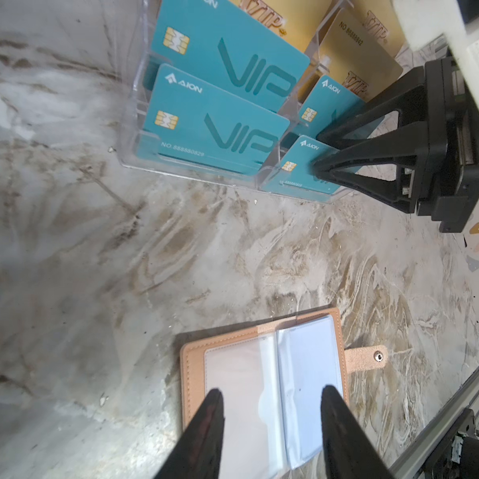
Please report the left/right offset of the chip-bearing teal card seen at column 211, row 128 from the gripper. Report lengths in cm. Return JSON. Positive means right.
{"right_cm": -3.5}
Is the gripper going to be short of the chip-bearing teal card seen at column 211, row 128 even after moving 30 centimetres in the direction it points? Return JSON.
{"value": false}
Robot, how far up or down in your own frame do you need to shift to line up with the chip-bearing teal card seen at column 211, row 128 (cm)? Return JSON. Positive means up.
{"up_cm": 7.7}
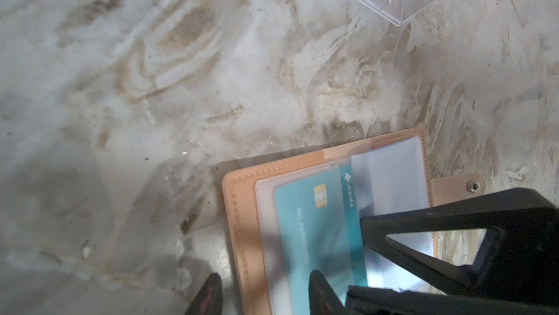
Please report the left/right offset of the chip-bearing teal card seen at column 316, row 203 from the gripper. Report lengths in cm. Return JSON. Positive means right.
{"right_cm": 2.8}
Is the gripper going to be short of the chip-bearing teal card even after moving 1 centimetre in the direction it points? Return JSON.
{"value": true}
Robot, how far up or down in your own frame do you need to shift to line up with the chip-bearing teal card (cm)? Return JSON. Positive means up.
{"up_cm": 1.7}
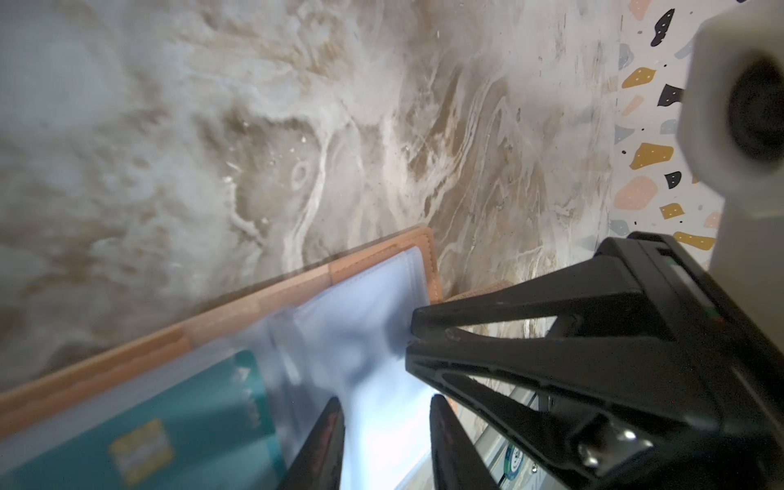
Please report the left/right offset of the teal credit card from the gripper. Report lengths in cm. Return JSON. Positive means right.
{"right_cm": -4.5}
